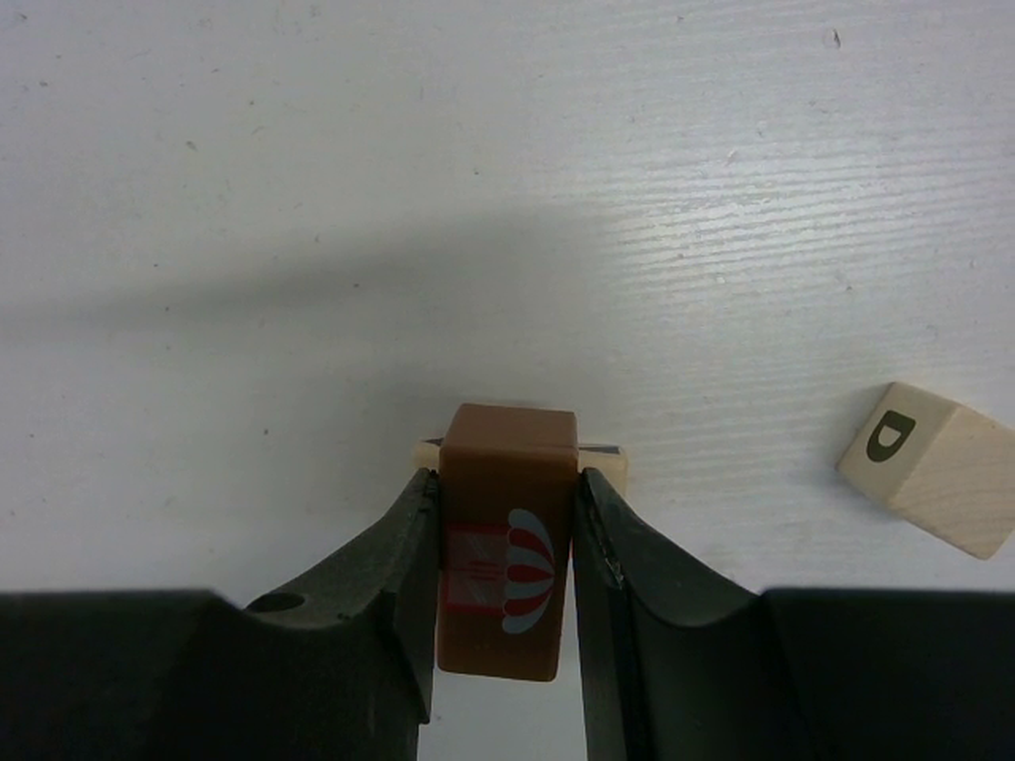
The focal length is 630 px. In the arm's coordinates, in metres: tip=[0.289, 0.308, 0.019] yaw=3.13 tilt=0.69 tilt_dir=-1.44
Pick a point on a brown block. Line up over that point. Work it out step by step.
Brown block: at (509, 460)
Where the gripper would land: (506, 482)
Gap right in the image ≈ 0.003 m
Gap up in the image ≈ 0.011 m
Image right, in the arm's axes = (cos(yaw), sin(yaw)) = (cos(3.13), sin(3.13)) = (-1.000, 0.012)
Image up, in the arm's axes = (-sin(yaw), cos(yaw)) = (-0.012, -1.000)
Move = gap right × image right + gap up × image up = 0.003 × (-1.000, 0.012) + 0.011 × (-0.012, -1.000) = (-0.003, -0.011) m
Target = tip + move = (0.289, 0.308) + (-0.003, -0.011) = (0.286, 0.297) m
Distance to move = √((-0.003)² + (-0.011)²) = 0.011 m
Lined up before moving (within 0.02 m)? 0.011 < 0.02, so yes
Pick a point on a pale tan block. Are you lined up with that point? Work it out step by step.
Pale tan block: at (928, 458)
Where the gripper would land: (506, 482)
Gap right in the image ≈ 0.098 m
Gap up in the image ≈ 0.006 m
Image right, in the arm's axes = (cos(yaw), sin(yaw)) = (cos(3.13), sin(3.13)) = (-1.000, 0.012)
Image up, in the arm's axes = (-sin(yaw), cos(yaw)) = (-0.012, -1.000)
Move = gap right × image right + gap up × image up = 0.098 × (-1.000, 0.012) + 0.006 × (-0.012, -1.000) = (-0.098, -0.005) m
Target = tip + move = (0.289, 0.308) + (-0.098, -0.005) = (0.191, 0.303) m
Distance to move = √((-0.098)² + (-0.005)²) = 0.098 m
Lined up (within 0.02 m)? 0.098 ≥ 0.02, so no
